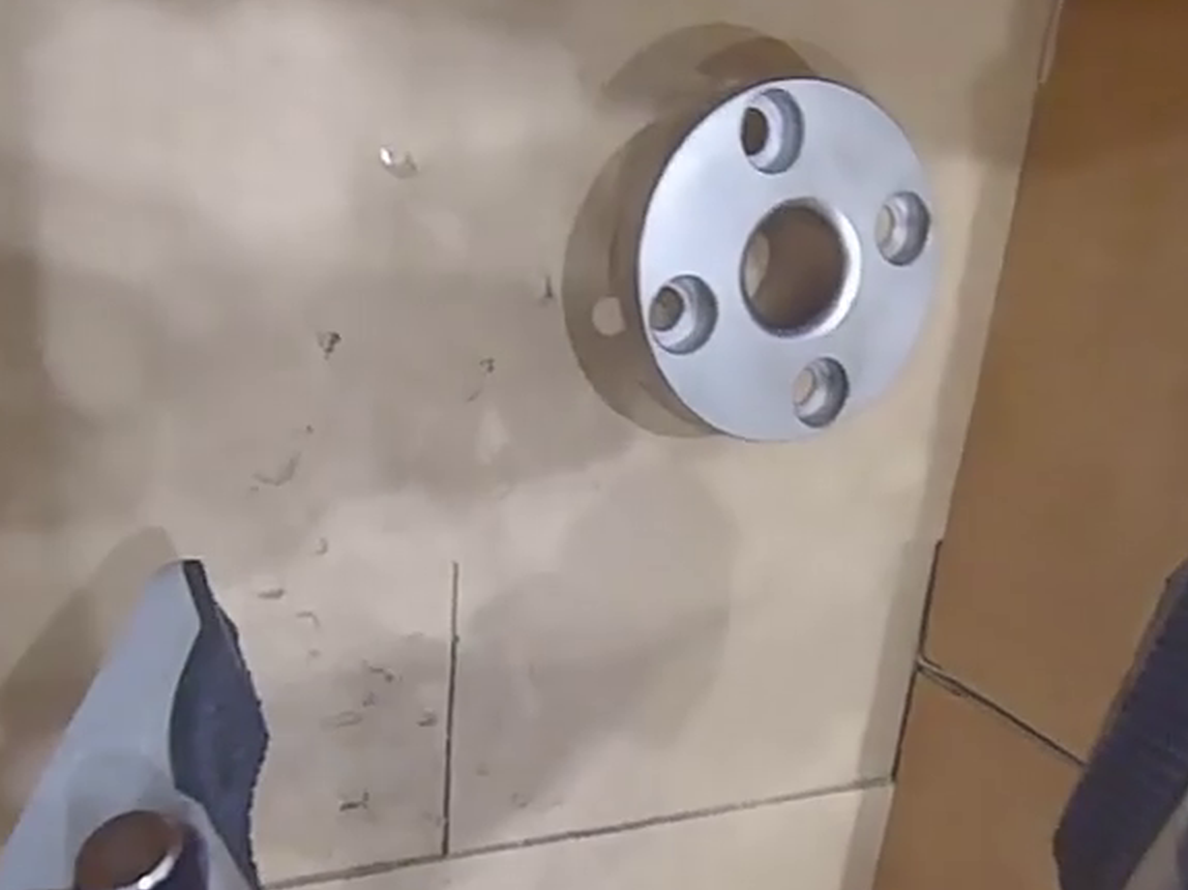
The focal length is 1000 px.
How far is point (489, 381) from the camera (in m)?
0.168
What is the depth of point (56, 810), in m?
0.089
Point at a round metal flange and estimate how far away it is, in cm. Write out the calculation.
Pixel: (787, 239)
Opposite edges: (740, 437), (828, 84)
Apparent size = sqrt((828 - 740)^2 + (437 - 84)^2) = 364 px
Real size ≈ 5.7 cm
Distance from the camera = focal length * real size / apparent size = 1000 * 5.7 / 364 = 15.7 cm
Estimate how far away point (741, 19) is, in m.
0.169
